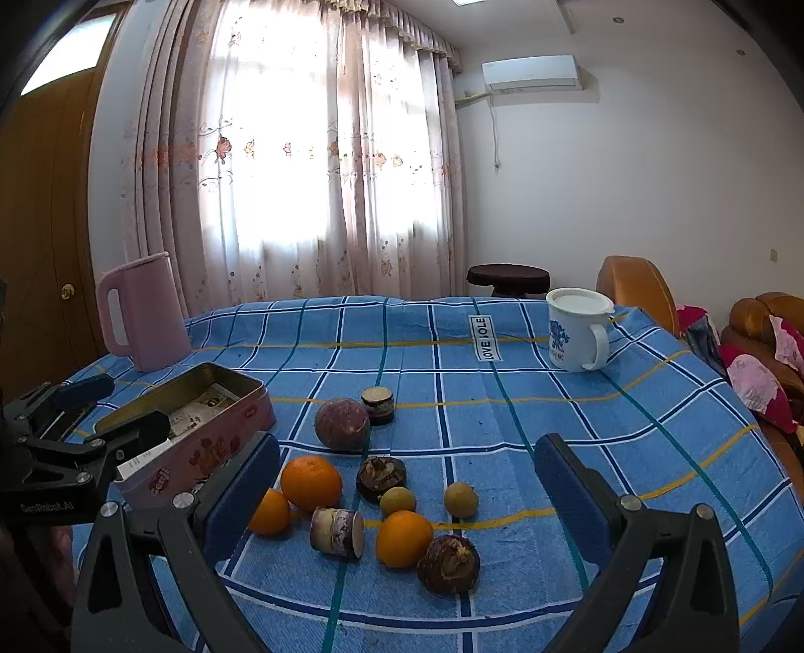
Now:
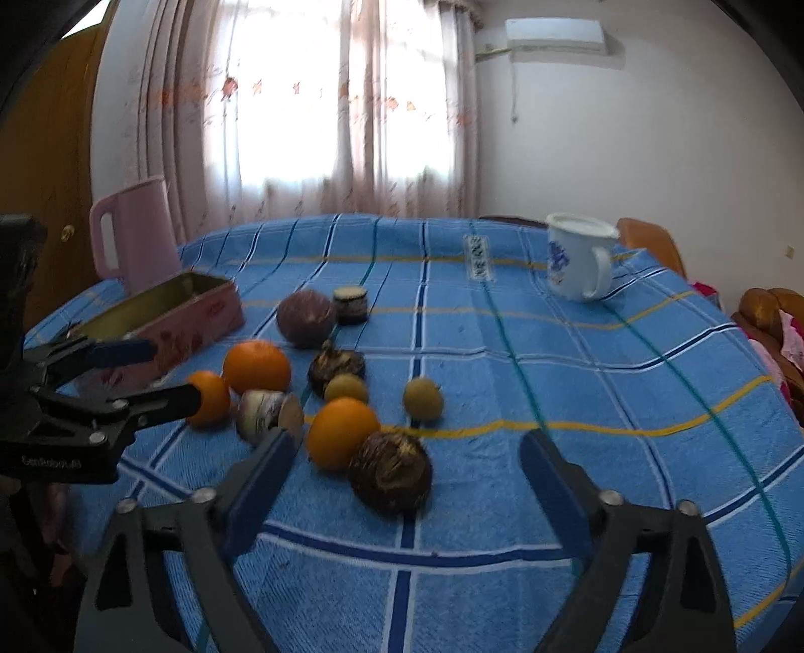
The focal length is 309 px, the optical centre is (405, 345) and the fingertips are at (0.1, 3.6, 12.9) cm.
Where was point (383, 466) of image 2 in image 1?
[446, 565]
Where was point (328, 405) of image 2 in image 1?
[389, 518]
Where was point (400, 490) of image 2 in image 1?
[459, 579]
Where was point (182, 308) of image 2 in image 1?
[218, 414]
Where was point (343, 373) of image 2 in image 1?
[393, 485]
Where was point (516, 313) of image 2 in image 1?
[526, 398]
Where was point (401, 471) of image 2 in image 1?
[460, 567]
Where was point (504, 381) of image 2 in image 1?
[524, 472]
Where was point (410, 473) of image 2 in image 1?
[466, 567]
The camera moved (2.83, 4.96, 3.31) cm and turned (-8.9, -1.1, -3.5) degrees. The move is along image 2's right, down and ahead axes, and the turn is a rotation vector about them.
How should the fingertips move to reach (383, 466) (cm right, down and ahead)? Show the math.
Same point in image 1: (446, 565)
Lens distortion: too large to triangulate
Estimated depth: about 12.4 cm
Right of the camera: about -0.9 cm
Down from the camera: about 5.1 cm
Offset = (right, down, depth) - fingertips = (-0.9, 5.1, 12.4) - (0.1, 3.6, 12.9) = (-1.0, 1.5, -0.5) cm
Between the fingers? maybe
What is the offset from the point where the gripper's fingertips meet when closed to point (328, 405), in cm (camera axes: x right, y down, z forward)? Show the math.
Same point in image 1: (389, 518)
Lens distortion: noticeable, but triangulation still works here
Corrected for the turn = (389, 518) rotated by (8.9, 1.1, 3.5) degrees = (387, 458)
Shift in x = 387 - 328 = 59 px
Pixels from centre = 387 - 405 = -18 px
Depth = (focal length * move right - pixels from centre * move ahead) / shift = (309 * 2.83 - (-18) * 3.31) / 59 = (874.47 - (-59.58)) / 59 = 934.05 / 59 = 15.8 cm
Right of the camera: about -4.1 cm
Down from the camera: about 3.1 cm
Offset = (right, down, depth) - fingertips = (-4.1, 3.1, 15.8) - (0.1, 3.6, 12.9) = (-4.2, -0.5, 2.9) cm
Between the fingers? no
